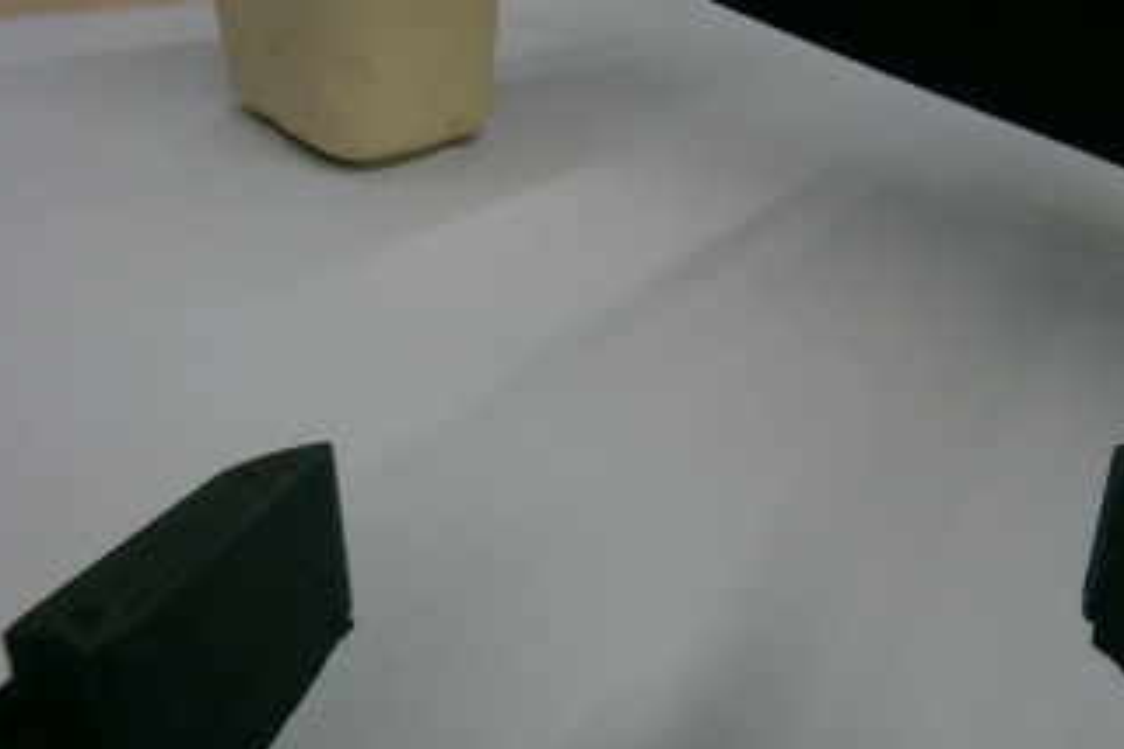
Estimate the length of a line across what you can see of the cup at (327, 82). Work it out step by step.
Real size ~ 9.8 cm
Endpoints: (232, 82), (491, 82)
Size in pixels = 491 - 232 = 259 px
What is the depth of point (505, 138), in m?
0.339
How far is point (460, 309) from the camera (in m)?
0.241
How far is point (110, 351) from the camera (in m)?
0.196
